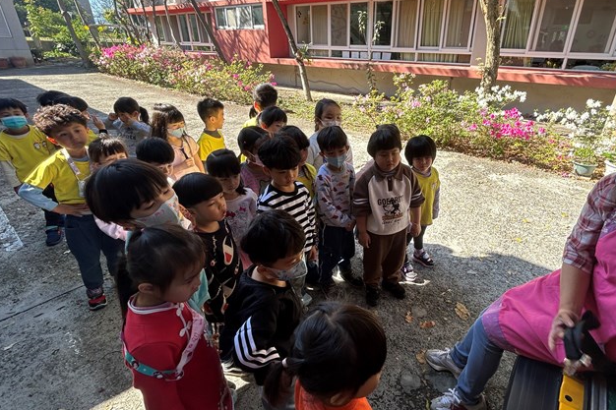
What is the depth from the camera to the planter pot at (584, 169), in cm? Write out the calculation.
Edge pixels: (572, 166), (595, 169)
Physical size across the line of sight ≈ 35.0 cm
Apparent size = sqrt((595 - 572)^2 + (169 - 166)^2) = 23 px
Focal length ≈ 330 px
Distance from the camera = focal length * physical size / apparent size = 330 * 35.0 / 23 = 502.2 cm
